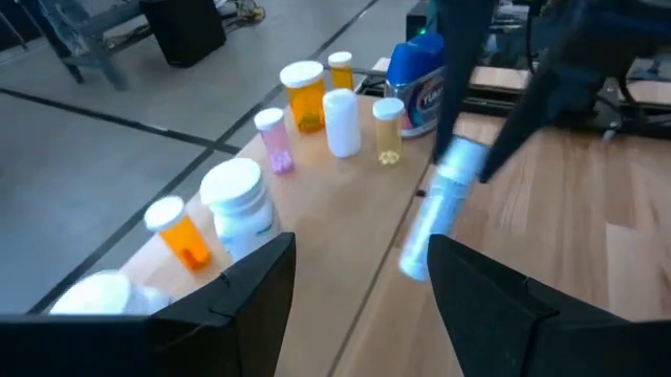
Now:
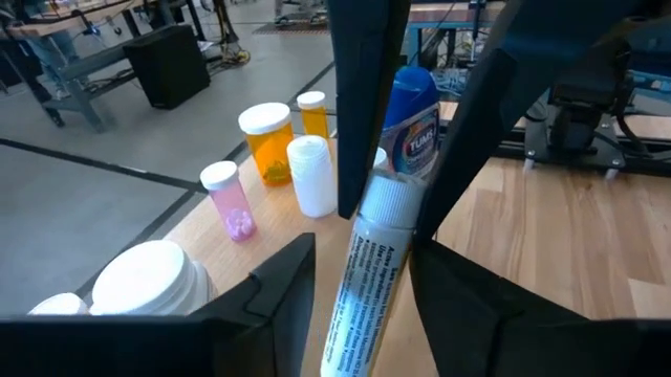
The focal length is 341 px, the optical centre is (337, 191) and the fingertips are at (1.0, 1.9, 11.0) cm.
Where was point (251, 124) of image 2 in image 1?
[291, 78]
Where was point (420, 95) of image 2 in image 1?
[434, 57]
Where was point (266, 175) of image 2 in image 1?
[301, 123]
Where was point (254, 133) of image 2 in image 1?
[293, 86]
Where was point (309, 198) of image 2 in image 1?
[339, 141]
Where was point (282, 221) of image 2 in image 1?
[314, 160]
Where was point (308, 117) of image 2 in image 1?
[337, 74]
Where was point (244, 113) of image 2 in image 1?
[285, 69]
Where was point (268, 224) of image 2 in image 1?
[303, 162]
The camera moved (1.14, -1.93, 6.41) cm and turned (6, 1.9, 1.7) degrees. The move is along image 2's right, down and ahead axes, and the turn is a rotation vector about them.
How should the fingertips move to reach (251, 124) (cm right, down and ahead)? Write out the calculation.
In image 1: (291, 78)
Lens distortion: small
Without the rotation = (291, 78) rotated by (-6, -1.9, -1.7) degrees = (278, 117)
Parallax in x = 278 - 251 = 27 px
Pixels from centre = 278 - 337 = -59 px
Depth = (focal length * move right - pixels from centre * move ahead) / parallax = (341 * 1.14 - (-59) * 6.41) / 27 = (388.74 - (-378.19)) / 27 = 766.93 / 27 = 28.4 cm
Right of the camera = (x - centre x) * depth / focal length = (251 - 337) * 28.4 / 341 = -7.2 cm
Down from the camera = (y - centre y) * depth / focal length = (124 - 191) * 28.4 / 341 = -5.6 cm
Offset = (right, down, depth) - fingertips = (-7.2, -5.6, 28.4) - (1.0, 1.9, 11.0) = (-8.2, -7.5, 17.4) cm
Between the fingers? no
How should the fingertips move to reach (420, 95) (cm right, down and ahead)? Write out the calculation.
In image 1: (434, 57)
Lens distortion: small
Without the rotation = (434, 57) rotated by (-6, -1.9, -1.7) degrees = (415, 95)
Parallax in x = 415 - 420 = -5 px, too small to triangulate
Estimated depth ≈ 25.3 cm
Right of the camera = (x - centre x) * depth / focal length = (420 - 337) * 25.3 / 341 = 6.2 cm
Down from the camera = (y - centre y) * depth / focal length = (95 - 191) * 25.3 / 341 = -7.1 cm
Offset = (right, down, depth) - fingertips = (6.2, -7.1, 25.3) - (1.0, 1.9, 11.0) = (5.2, -9.0, 14.3) cm
Between the fingers? no
